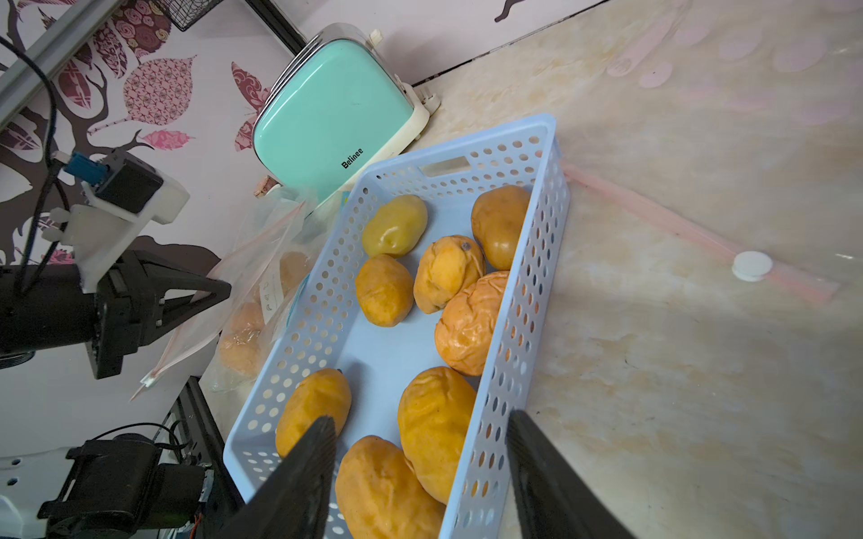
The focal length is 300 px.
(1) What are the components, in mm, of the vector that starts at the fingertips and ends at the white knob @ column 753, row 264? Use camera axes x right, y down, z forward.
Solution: [203, -47, 89]
